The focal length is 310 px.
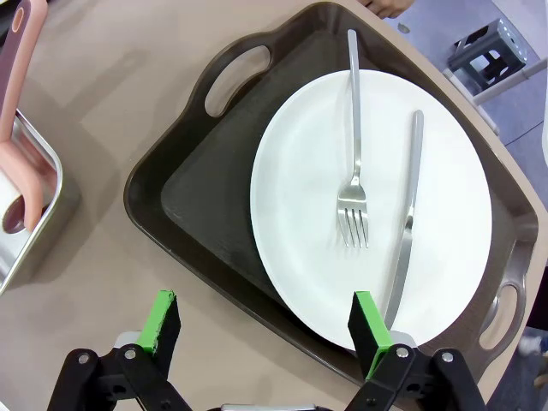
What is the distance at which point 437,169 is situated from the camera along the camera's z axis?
283 mm

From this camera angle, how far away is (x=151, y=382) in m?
0.074

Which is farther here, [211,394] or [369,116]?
[369,116]

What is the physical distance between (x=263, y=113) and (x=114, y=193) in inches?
5.54

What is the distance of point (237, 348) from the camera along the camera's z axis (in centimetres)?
22.9

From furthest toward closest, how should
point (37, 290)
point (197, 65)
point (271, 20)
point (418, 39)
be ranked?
point (418, 39), point (271, 20), point (197, 65), point (37, 290)

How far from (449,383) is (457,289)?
231mm

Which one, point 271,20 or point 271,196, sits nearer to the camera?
point 271,196

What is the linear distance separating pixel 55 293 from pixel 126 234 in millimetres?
83

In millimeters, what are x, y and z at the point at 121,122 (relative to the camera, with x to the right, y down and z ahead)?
(-129, -75, 231)

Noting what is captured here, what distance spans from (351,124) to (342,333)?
178mm

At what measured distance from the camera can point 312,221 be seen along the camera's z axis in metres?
0.248

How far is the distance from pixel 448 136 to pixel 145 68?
303 millimetres

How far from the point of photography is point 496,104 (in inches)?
53.63

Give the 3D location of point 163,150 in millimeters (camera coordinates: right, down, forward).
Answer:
(-86, -47, 225)

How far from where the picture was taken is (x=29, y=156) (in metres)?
0.175

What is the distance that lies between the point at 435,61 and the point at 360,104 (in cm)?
148.5

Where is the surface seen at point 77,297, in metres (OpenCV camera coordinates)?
(-0.158, 0.069, 0.207)

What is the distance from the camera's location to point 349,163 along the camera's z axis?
26.4 cm

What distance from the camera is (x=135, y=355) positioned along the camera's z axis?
0.279 ft

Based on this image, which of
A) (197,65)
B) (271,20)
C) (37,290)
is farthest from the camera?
(271,20)

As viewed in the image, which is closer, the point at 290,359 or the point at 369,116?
the point at 290,359

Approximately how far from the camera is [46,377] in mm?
189
